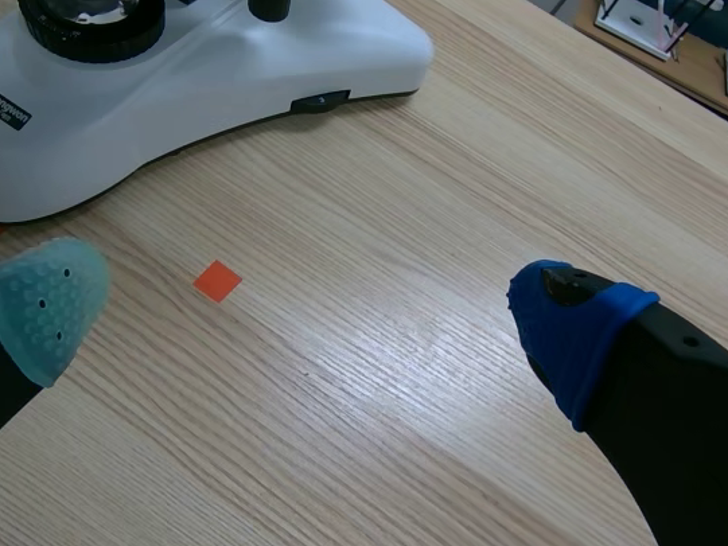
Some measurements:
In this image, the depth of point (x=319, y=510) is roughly 252 mm.
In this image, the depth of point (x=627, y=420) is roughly 85 mm.
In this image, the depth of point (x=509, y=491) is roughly 279 mm.
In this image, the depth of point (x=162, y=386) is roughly 257 mm.
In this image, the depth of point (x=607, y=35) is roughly 1103 mm.
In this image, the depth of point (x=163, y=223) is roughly 293 mm.
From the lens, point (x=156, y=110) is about 262 mm away.
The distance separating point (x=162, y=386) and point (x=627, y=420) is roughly 226 mm.
